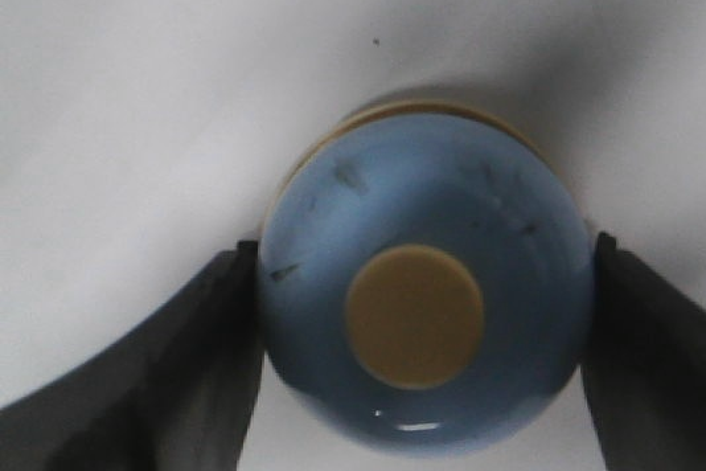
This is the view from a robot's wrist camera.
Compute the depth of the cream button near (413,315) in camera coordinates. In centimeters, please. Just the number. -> 9.1
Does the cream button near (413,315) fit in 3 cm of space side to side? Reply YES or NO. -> YES.
